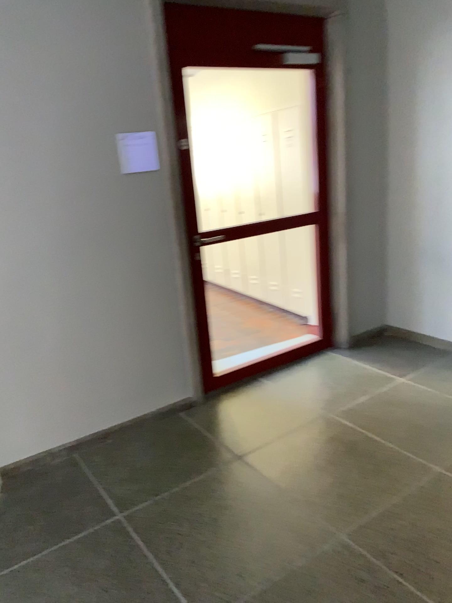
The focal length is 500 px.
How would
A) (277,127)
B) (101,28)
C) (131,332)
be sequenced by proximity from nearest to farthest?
(101,28) → (131,332) → (277,127)

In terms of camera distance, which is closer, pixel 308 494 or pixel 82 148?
pixel 308 494

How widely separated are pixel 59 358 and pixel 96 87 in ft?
4.75

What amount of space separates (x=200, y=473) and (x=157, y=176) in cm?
163

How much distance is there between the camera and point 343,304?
3861mm

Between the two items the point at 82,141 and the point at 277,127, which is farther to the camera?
the point at 277,127

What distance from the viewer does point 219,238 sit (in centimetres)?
339

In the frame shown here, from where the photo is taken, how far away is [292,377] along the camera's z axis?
11.6 ft

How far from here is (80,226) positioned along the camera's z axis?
8.74 ft

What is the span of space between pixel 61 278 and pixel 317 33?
8.03 feet

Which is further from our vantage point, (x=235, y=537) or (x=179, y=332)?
(x=179, y=332)

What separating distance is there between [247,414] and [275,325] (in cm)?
147

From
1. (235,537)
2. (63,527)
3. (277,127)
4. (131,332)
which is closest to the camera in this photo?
(235,537)

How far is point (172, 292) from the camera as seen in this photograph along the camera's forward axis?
9.95ft

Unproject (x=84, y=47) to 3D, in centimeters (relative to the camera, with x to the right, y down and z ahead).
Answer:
(-71, -126, 254)

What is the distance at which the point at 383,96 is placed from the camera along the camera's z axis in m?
3.65

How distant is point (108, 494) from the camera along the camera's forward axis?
2.42 meters

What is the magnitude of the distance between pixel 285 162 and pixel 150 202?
1.96 metres

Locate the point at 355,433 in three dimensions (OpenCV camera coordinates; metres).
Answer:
(0.72, 0.76, 2.76)

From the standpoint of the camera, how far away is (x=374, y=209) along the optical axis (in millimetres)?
3879

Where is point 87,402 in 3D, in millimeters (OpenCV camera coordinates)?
(-791, 619, 2867)

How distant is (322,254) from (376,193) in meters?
0.62

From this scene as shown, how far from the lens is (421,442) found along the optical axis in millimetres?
2613
